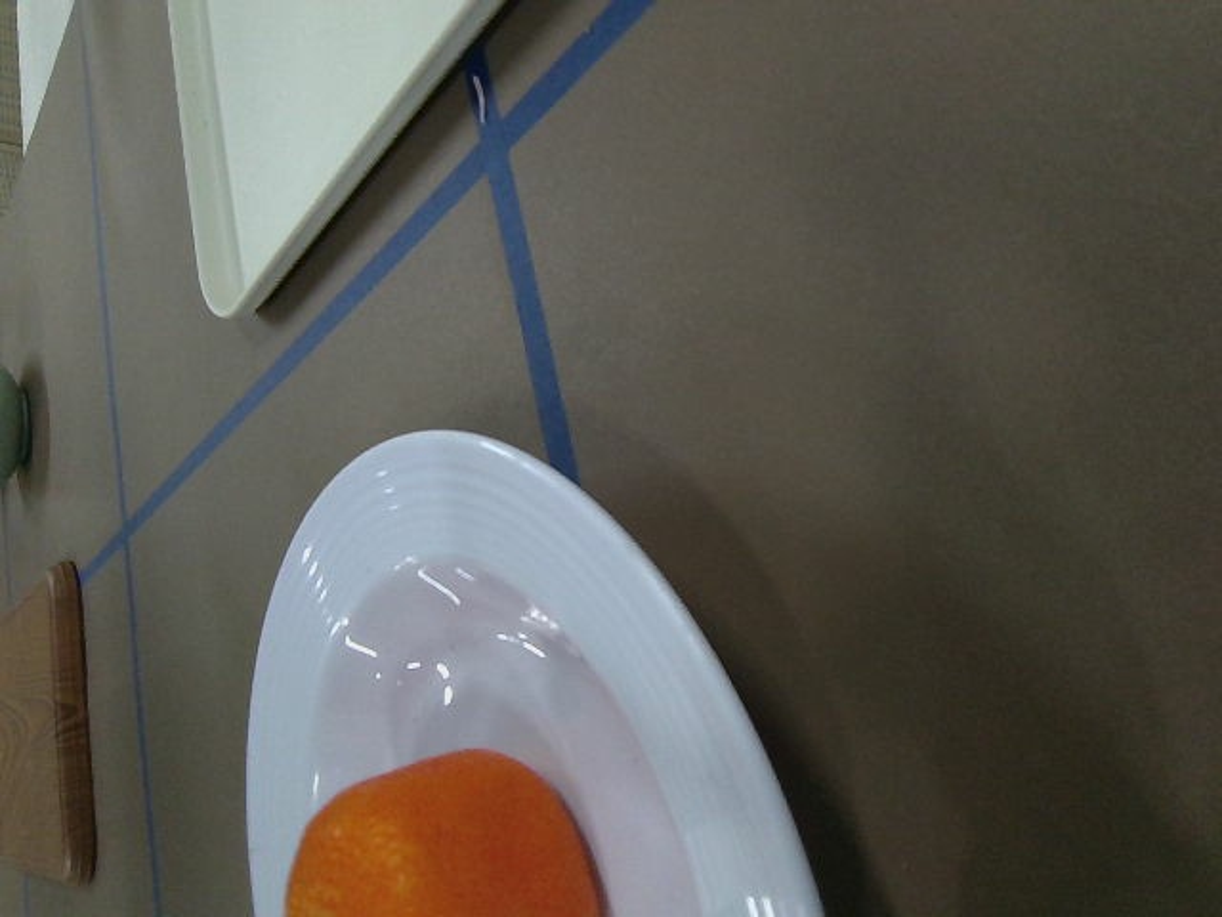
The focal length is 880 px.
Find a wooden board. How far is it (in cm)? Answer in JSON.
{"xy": [48, 841], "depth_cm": 62.2}
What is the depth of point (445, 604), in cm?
22.1
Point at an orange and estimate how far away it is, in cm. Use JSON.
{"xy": [461, 831], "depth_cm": 18.6}
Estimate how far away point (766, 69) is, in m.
0.179
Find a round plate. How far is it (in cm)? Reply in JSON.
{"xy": [464, 602], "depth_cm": 21.6}
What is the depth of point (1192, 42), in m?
0.124
